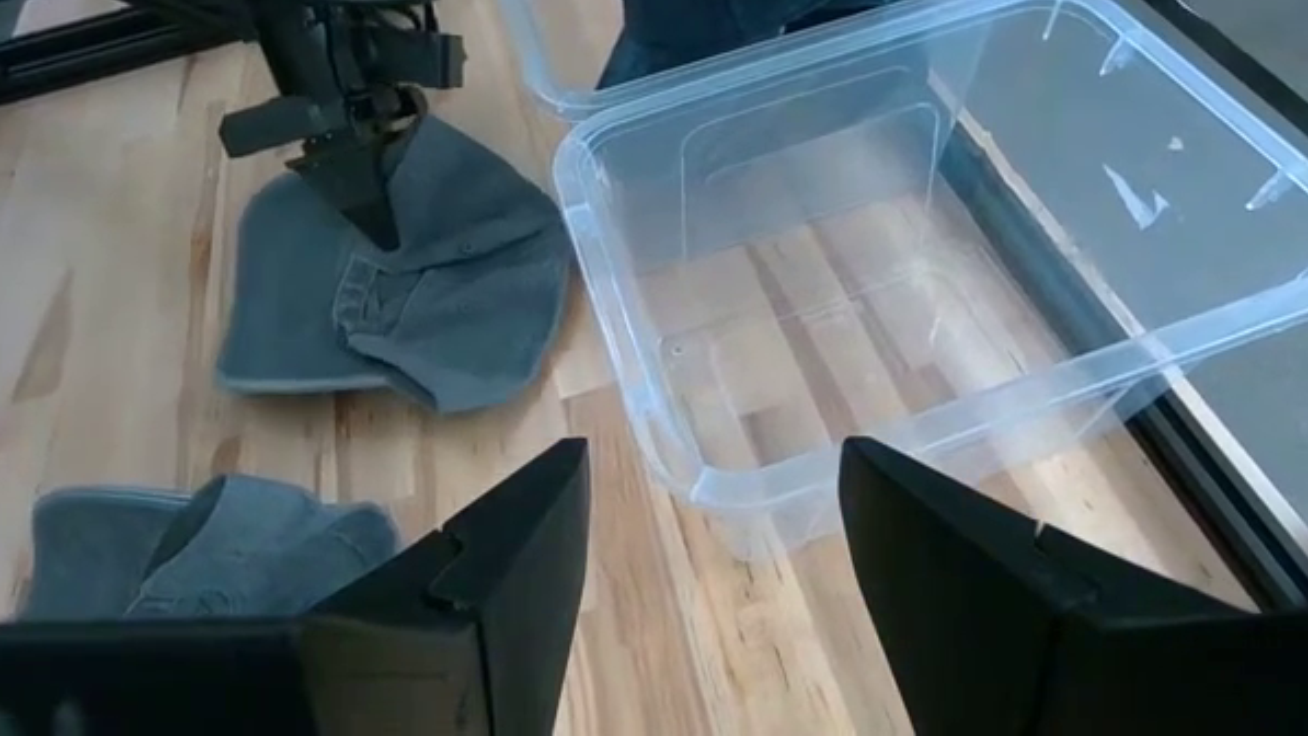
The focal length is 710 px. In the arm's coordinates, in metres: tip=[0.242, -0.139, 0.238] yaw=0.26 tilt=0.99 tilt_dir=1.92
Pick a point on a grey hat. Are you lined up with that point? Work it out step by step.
Grey hat: at (423, 318)
Going straight down, the gripper lands at: (755, 716)
Gap right in the image ≈ -0.186 m
Gap up in the image ≈ 0.219 m
Image right, in the arm's axes = (cos(yaw), sin(yaw)) = (cos(0.26), sin(0.26)) = (0.966, 0.257)
Image up, in the arm's axes = (-sin(yaw), cos(yaw)) = (-0.257, 0.966)
Move = gap right · image right + gap up · image up = -0.186 · (0.966, 0.257) + 0.219 · (-0.257, 0.966) = (-0.236, 0.164) m
New position = tip + move = (0.242, -0.139) + (-0.236, 0.164) = (0.006, 0.025) m
Length of the move = √((-0.236)² + 0.164²) = 0.287 m
Lined up (within 0.02 m)? 0.287 ≥ 0.02, so no
